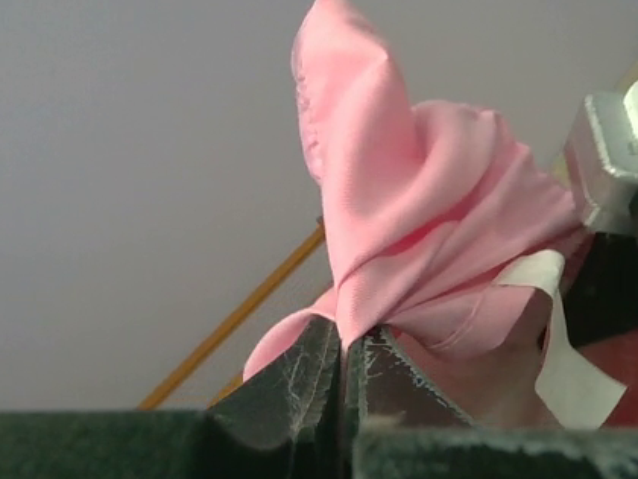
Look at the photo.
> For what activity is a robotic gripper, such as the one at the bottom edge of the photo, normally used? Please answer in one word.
Grasping
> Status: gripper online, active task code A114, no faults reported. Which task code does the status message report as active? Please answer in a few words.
Task code A114
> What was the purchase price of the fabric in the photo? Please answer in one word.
Unknown
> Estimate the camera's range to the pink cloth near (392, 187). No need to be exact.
Maybe 15 cm.
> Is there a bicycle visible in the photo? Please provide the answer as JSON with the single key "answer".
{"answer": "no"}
